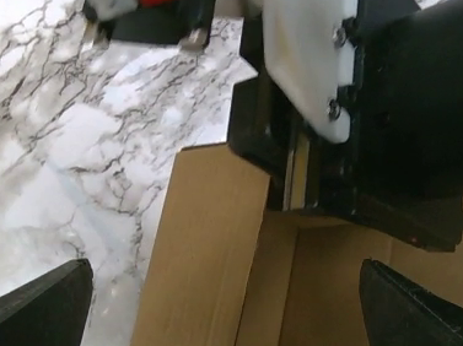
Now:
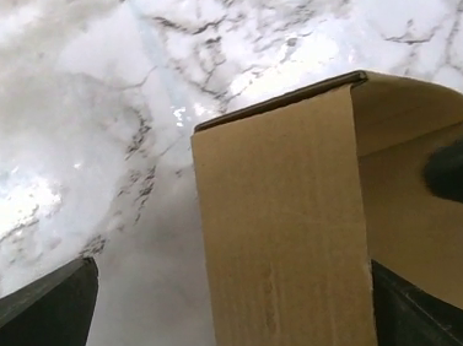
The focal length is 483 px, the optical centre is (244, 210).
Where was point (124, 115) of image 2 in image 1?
[62, 248]
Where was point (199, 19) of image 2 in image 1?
[104, 159]
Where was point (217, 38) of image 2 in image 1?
[122, 169]
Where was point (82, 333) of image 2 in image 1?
on the gripper
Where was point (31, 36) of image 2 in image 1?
out of view
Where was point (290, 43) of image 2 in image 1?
hidden
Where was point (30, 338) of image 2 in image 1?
on the gripper
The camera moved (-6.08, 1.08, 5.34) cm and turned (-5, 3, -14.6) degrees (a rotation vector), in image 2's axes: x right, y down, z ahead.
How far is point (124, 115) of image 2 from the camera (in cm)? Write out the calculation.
Match in image 1: (62, 248)
Lens distortion: small
Without the rotation = (62, 248) rotated by (5, -3, 14.6) degrees = (34, 155)
Disparity in x = 34 - 124 = -90 px
Pixels from centre = 34 - 244 = -210 px
Depth = (focal length · move right - pixels from centre · move ahead) / disparity = (483 · (-6.08) - (-210) · 5.34) / (-90) = (-2936.64 - (-1121.4)) / (-90) = -1815.24 / (-90) = 20.2 cm
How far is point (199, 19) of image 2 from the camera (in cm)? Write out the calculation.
Match in image 1: (104, 159)
Lens distortion: small
Without the rotation = (104, 159) rotated by (5, -3, 14.6) degrees = (97, 77)
Disparity in x = 97 - 199 = -102 px
Pixels from centre = 97 - 244 = -147 px
Depth = (focal length · move right - pixels from centre · move ahead) / disparity = (483 · (-6.08) - (-147) · 5.34) / (-102) = (-2936.64 - (-784.98)) / (-102) = -2151.66 / (-102) = 21.1 cm
